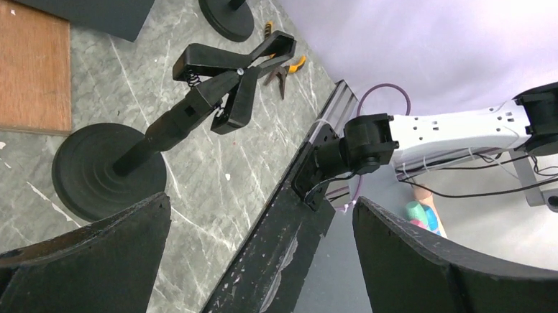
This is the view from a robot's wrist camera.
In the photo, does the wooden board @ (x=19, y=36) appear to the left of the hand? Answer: Yep
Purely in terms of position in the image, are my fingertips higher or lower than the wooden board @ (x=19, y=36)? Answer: Lower
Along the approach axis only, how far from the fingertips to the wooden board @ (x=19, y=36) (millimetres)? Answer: 194 mm
